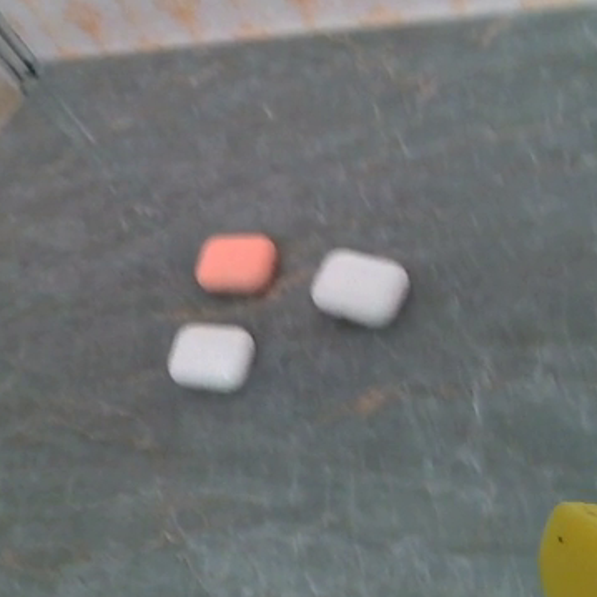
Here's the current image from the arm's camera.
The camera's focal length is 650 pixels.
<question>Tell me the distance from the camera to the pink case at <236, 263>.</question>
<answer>~47.3 cm</answer>
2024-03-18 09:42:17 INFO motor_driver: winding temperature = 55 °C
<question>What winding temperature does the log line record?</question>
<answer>The log line records a winding temperature of 55 °C.</answer>
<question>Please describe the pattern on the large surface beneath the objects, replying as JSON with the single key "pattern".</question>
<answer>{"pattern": "mottled and streaked, like stone"}</answer>
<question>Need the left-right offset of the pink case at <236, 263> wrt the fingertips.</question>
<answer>right 1.6 cm</answer>
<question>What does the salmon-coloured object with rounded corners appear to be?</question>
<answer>A small rounded case</answer>
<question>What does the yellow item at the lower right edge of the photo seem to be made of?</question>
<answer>It seems to be made of plastic.</answer>
